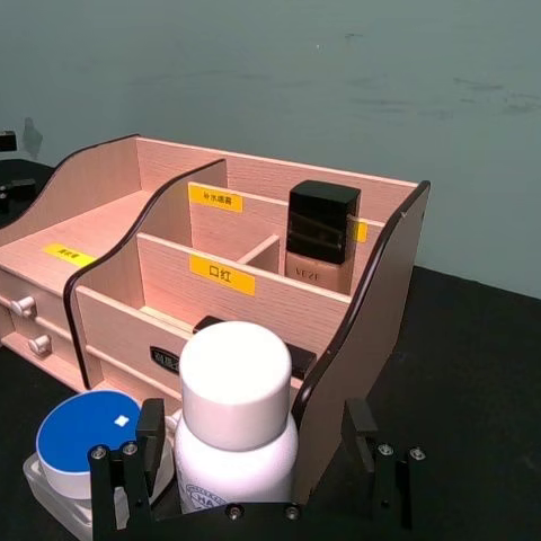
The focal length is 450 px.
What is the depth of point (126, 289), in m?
0.317
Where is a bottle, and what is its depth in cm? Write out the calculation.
Location: (234, 440)
Edge pixels: (179, 419), (288, 409)
Apparent size = sqrt((288 - 179)^2 + (419 - 409)^2) = 109 px
Physical size: about 3.5 cm
Depth = focal length * physical size / apparent size = 450 * 3.5 / 109 = 14.4 cm
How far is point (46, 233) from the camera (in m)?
0.364
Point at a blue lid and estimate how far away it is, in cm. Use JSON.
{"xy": [95, 417], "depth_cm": 23.2}
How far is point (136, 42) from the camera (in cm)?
59.1
